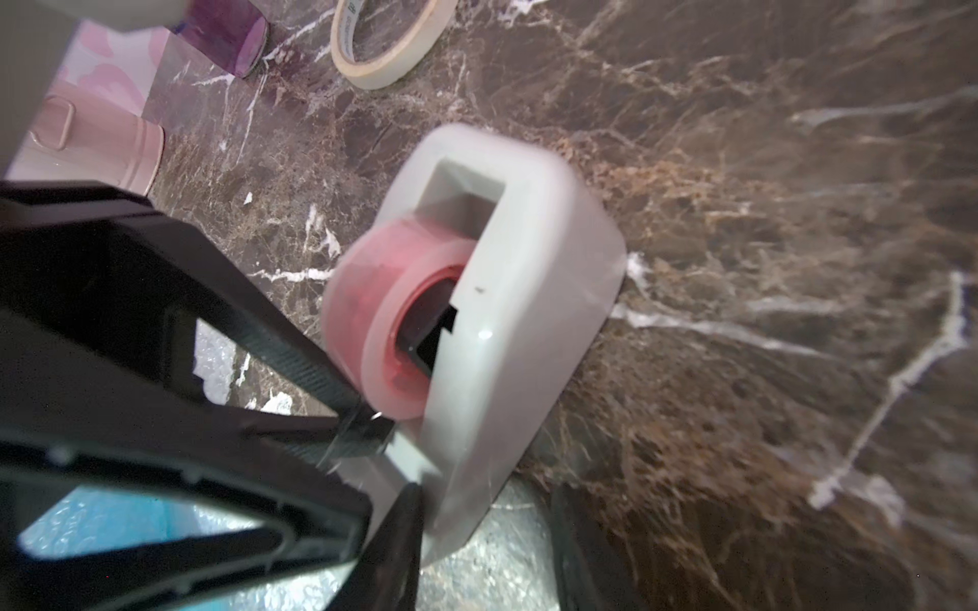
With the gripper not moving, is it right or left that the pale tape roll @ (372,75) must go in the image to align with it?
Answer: right
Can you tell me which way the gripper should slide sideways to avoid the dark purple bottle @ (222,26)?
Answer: right
